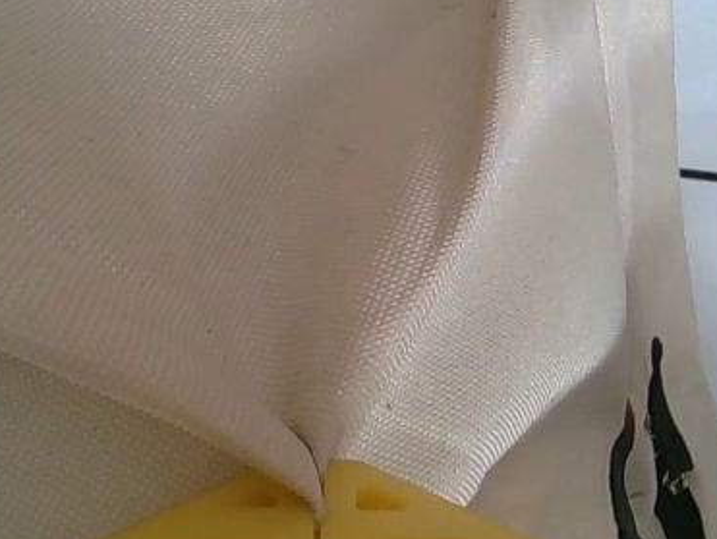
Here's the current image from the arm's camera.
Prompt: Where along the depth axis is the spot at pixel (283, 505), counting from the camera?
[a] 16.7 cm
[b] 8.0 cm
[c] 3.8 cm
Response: b

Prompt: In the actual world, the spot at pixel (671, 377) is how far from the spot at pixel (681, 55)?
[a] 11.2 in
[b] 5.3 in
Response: b

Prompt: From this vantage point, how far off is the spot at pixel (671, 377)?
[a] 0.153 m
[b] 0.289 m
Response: b

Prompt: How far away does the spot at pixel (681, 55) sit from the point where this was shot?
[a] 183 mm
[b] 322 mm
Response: b

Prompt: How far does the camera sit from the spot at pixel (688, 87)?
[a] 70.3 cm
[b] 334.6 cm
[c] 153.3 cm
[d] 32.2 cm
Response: d

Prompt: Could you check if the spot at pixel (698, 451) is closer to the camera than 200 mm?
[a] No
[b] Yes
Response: a

